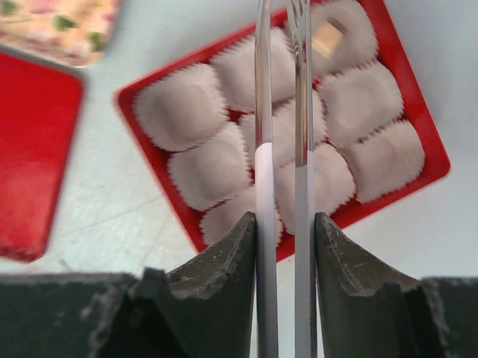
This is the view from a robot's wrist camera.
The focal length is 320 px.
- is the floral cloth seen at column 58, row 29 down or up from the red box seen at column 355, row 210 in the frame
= up
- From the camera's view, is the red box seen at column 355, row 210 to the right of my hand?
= Yes
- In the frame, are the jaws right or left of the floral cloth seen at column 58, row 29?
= right
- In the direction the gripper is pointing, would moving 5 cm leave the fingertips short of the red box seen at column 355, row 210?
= Yes
